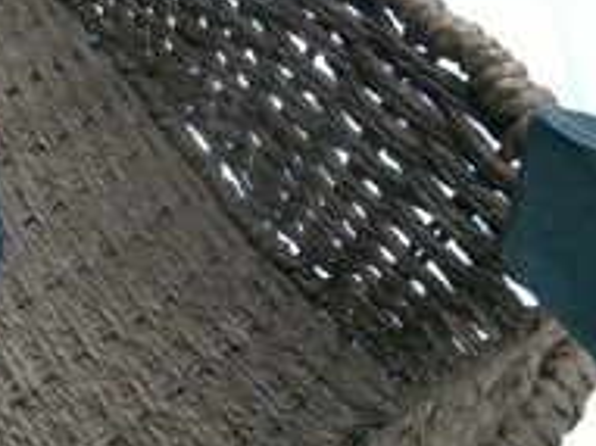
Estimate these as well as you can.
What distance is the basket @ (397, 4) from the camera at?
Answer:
~15.8 cm
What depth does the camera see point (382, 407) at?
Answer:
~22.8 cm
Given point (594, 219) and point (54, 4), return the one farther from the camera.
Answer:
point (54, 4)
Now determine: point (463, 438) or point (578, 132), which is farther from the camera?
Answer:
point (463, 438)
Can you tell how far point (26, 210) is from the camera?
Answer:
~22.6 cm
